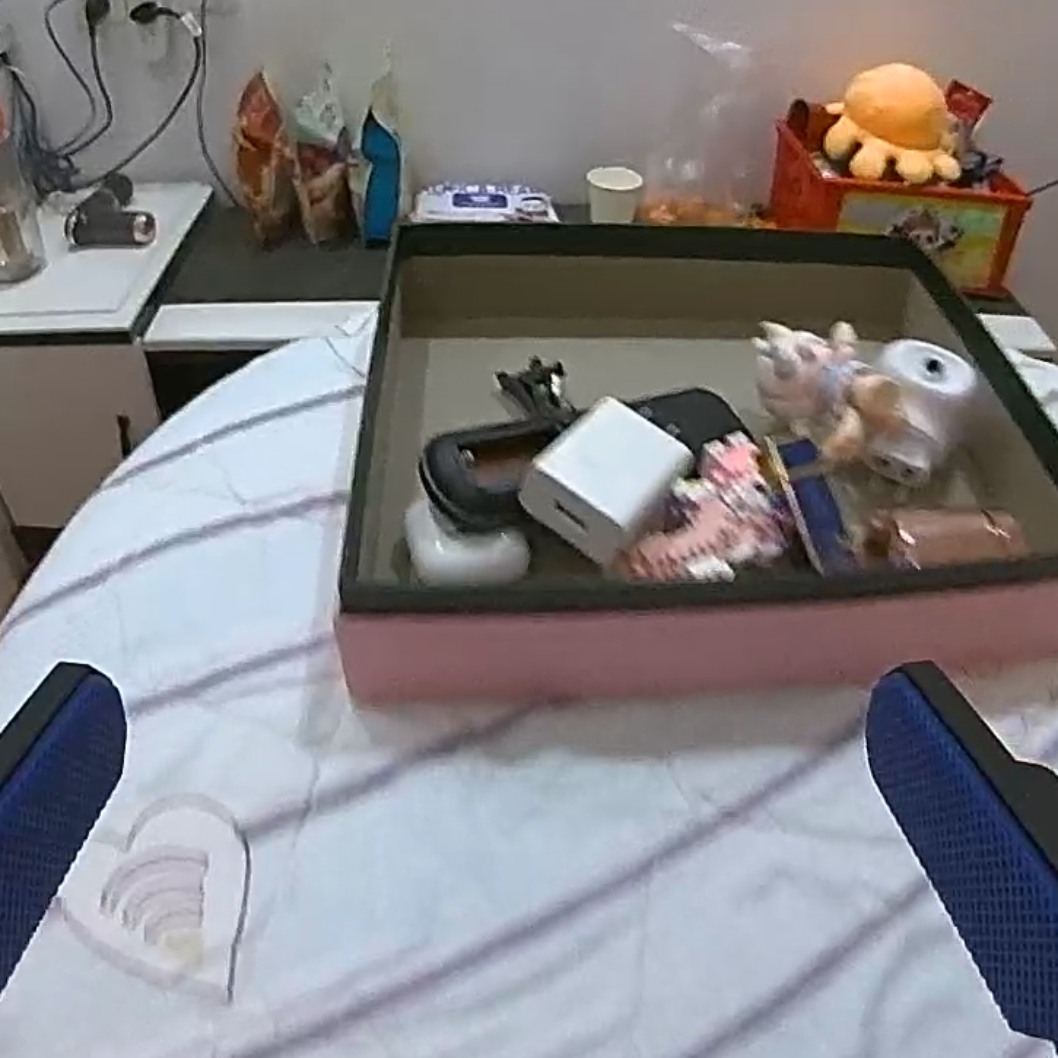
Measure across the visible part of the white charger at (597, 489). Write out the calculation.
True size ~ 5.5 cm
Opposite edges: (562, 540), (649, 419)
Size in the image = sqrt((649 - 562)**2 + (540 - 419)**2) = 149 px
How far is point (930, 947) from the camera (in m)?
0.21
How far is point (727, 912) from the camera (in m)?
0.23
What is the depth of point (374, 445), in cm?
34.0
